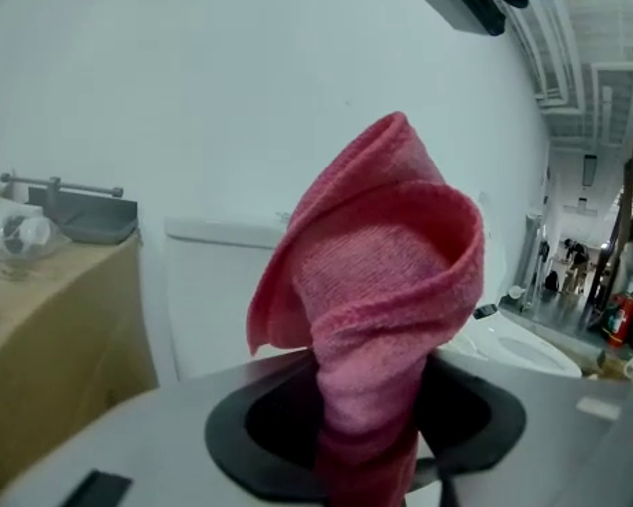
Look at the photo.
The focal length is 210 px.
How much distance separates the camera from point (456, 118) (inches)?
Roughly 25.6 inches.
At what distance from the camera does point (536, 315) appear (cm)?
The camera is 120.1 centimeters from point (536, 315).
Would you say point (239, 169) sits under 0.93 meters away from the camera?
yes
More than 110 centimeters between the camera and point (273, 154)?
no
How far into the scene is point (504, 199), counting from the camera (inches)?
Estimated at 40.1 inches.
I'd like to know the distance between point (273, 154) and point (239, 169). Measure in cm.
I get 8.3 centimeters.
